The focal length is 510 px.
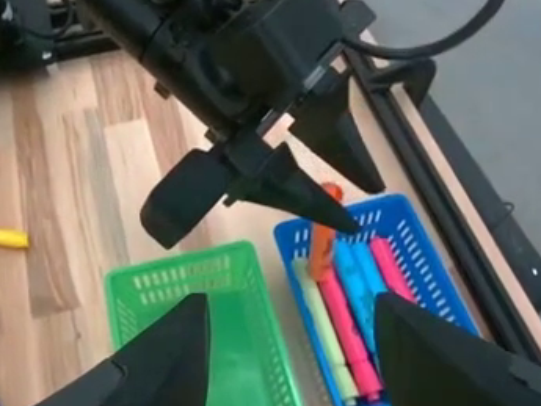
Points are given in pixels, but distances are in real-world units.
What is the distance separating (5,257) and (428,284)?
0.356m

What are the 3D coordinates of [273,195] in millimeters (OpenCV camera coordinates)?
(1, -4, 292)

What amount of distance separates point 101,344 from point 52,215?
0.435 feet

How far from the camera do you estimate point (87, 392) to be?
6.3 cm

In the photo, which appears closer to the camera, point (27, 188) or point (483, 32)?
point (27, 188)

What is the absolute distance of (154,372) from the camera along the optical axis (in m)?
0.069

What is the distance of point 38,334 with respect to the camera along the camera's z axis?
39.8 cm

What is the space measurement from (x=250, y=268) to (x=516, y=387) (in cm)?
33.2

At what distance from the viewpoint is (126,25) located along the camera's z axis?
0.893ft

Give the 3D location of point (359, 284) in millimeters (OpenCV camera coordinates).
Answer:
(72, 66, 413)

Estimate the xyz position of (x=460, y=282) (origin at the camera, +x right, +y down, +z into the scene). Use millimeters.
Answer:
(162, 69, 443)

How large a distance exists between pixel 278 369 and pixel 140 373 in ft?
1.010

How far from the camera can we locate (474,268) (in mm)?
432

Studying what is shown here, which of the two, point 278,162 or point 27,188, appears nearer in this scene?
point 278,162

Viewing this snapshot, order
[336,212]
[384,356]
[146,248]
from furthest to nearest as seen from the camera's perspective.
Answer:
1. [146,248]
2. [336,212]
3. [384,356]

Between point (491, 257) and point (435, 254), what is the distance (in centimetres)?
8.2

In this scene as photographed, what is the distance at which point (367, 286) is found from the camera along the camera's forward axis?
0.416m

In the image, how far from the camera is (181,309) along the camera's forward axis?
9.6 centimetres

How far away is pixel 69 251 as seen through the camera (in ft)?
1.433

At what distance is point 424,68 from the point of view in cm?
52.9

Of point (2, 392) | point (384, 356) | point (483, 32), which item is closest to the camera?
point (384, 356)

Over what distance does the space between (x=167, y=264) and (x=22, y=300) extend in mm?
140

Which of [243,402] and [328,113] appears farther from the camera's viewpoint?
[243,402]
